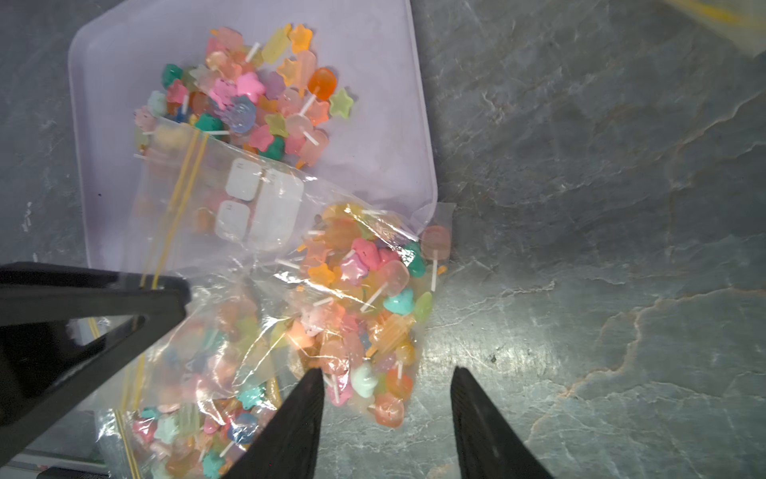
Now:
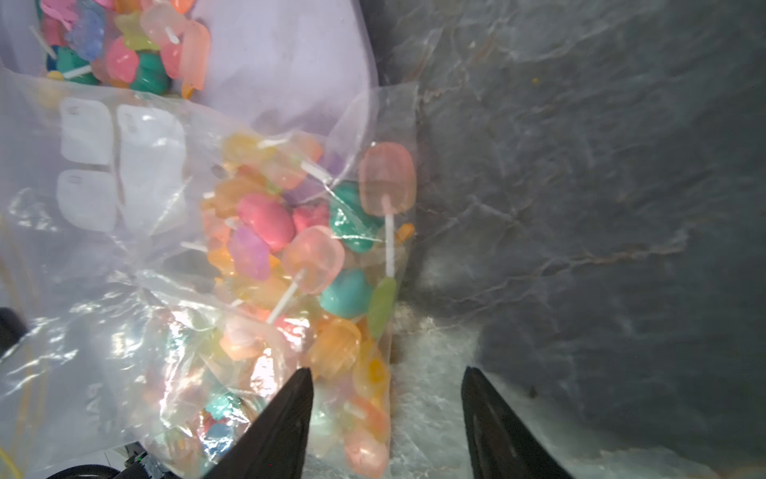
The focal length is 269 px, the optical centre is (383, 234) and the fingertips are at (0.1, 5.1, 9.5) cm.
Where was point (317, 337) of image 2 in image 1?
[380, 325]
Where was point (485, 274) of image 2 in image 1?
[475, 295]
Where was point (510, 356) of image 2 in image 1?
[484, 339]
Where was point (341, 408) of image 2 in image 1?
[381, 376]
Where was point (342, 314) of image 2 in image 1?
[397, 311]
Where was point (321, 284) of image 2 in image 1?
[398, 290]
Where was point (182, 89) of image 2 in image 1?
[296, 162]
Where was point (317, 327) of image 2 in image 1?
[381, 318]
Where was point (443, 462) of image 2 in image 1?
[439, 413]
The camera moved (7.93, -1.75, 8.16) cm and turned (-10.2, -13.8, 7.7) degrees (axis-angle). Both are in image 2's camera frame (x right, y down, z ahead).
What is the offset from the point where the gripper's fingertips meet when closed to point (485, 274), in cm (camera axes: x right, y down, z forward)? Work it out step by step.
In image 1: (475, 295)
Lens distortion: small
Without the rotation = (475, 295) rotated by (10.2, 13.8, -7.7) degrees = (558, 232)
Shift in x = 558 - 485 = 73 px
Pixels from centre = 558 - 383 = 175 px
Depth = (focal length * move right - pixels from centre * move ahead) / shift = (269 * 7.93 - 175 * 8.16) / 73 = (2133.17 - 1428) / 73 = 705.17 / 73 = 9.7 cm
Right of the camera = (x - centre x) * depth / focal length = (485 - 383) * 9.7 / 269 = 3.7 cm
Down from the camera = (y - centre y) * depth / focal length = (274 - 234) * 9.7 / 269 = 1.4 cm
Offset = (right, down, depth) - fingertips = (3.7, 1.4, 9.7) - (0.1, 5.1, 9.5) = (3.6, -3.7, 0.2) cm
If I closed now, would that point be between the fingertips? no
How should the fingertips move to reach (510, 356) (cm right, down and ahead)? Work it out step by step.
In image 1: (484, 339)
Lens distortion: small
Without the rotation = (484, 339) rotated by (10.2, 13.8, -7.7) degrees = (571, 277)
Shift in y = 277 - 356 = -79 px
Pixels from centre = 277 - 234 = 43 px
Depth = (focal length * move down - pixels from centre * move ahead) / shift = (269 * (-1.75) - 43 * 8.16) / (-79) = (-470.75 - 350.88) / (-79) = -821.63 / (-79) = 10.4 cm
Right of the camera ~ 4.9 cm
Down from the camera ~ 4.4 cm
Offset = (right, down, depth) - fingertips = (4.9, 4.4, 10.4) - (0.1, 5.1, 9.5) = (4.8, -0.7, 0.9) cm
If I closed now, would that point be between the fingertips? maybe
